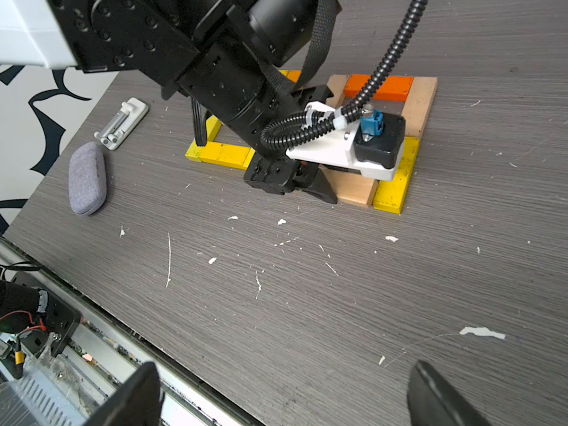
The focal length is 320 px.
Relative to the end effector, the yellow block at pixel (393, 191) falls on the right.
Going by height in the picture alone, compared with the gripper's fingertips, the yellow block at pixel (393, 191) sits higher.
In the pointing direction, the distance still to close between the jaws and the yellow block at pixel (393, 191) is 10.0in.
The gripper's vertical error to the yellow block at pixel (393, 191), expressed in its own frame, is 2.6in down.
